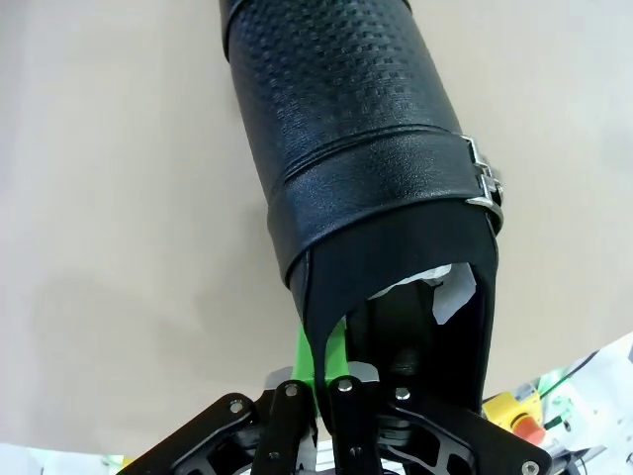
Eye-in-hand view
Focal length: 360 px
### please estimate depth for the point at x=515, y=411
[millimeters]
approx. 384 mm

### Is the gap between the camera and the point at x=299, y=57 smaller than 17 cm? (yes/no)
yes

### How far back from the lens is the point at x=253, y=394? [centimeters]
approx. 21.7 cm

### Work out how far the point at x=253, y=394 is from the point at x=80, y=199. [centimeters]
approx. 15.9 cm

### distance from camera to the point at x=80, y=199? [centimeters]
approx. 16.4 cm

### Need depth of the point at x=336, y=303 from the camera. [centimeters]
approx. 9.8 cm

